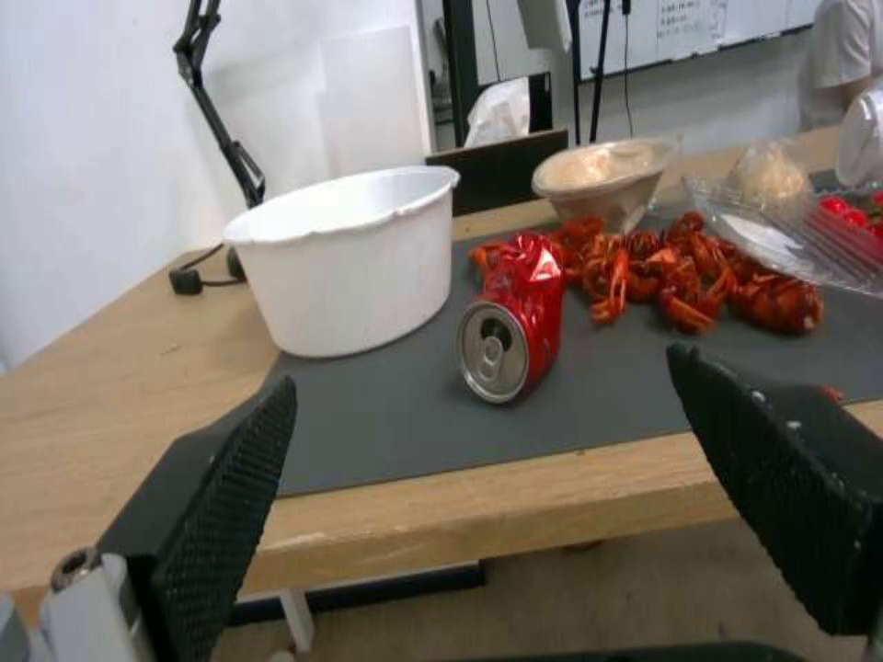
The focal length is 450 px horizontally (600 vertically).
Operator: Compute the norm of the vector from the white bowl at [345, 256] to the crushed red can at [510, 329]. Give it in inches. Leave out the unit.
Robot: 5.7
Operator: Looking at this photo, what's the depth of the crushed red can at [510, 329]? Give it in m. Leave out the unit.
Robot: 0.285
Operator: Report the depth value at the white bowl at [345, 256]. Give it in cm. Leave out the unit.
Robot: 35.2
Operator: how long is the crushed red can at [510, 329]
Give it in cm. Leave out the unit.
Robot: 12.9
